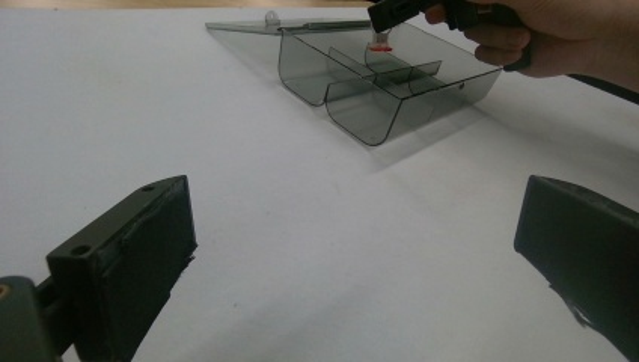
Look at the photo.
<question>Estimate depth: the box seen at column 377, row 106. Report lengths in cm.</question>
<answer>22.1</answer>
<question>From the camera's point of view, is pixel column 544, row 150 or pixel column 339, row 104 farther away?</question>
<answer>pixel column 544, row 150</answer>
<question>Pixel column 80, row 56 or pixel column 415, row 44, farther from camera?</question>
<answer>pixel column 415, row 44</answer>
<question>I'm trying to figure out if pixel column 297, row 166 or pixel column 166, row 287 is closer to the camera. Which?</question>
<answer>pixel column 166, row 287</answer>
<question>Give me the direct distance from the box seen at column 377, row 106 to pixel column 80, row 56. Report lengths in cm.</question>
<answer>23.0</answer>
